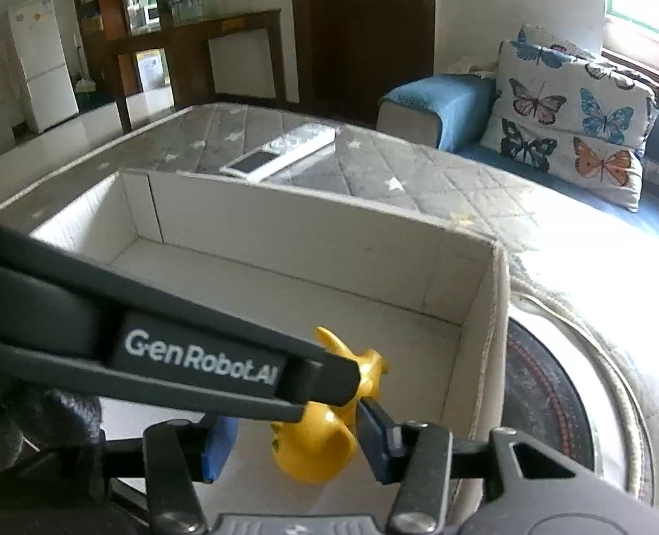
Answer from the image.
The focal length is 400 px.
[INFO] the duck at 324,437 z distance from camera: 15 centimeters
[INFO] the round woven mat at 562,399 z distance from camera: 21 centimeters
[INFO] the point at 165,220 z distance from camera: 30 centimeters
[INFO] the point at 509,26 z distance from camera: 142 centimeters
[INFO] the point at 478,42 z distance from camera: 155 centimeters
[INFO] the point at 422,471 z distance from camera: 7 centimeters
